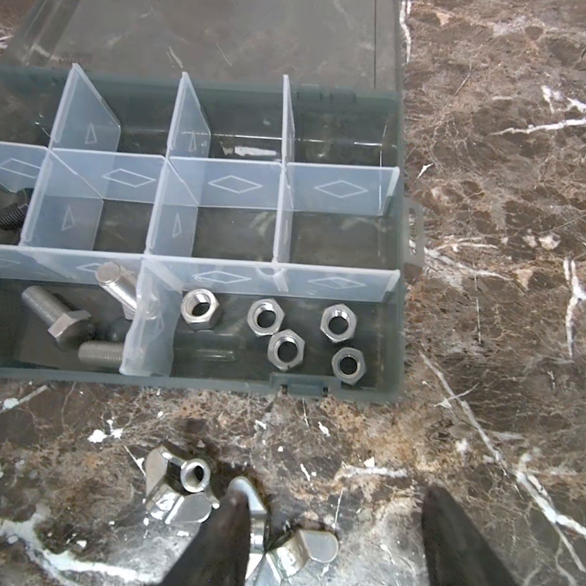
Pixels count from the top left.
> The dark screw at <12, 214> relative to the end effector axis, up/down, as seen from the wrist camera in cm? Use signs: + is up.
3.0
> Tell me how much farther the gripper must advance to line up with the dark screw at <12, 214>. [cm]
19.0
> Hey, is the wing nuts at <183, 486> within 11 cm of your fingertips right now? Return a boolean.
False
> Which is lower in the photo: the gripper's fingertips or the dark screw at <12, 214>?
The gripper's fingertips
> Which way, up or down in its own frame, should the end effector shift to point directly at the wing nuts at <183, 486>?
down
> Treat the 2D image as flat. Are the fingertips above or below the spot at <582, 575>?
Above
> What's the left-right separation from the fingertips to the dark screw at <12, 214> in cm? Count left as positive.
22.6
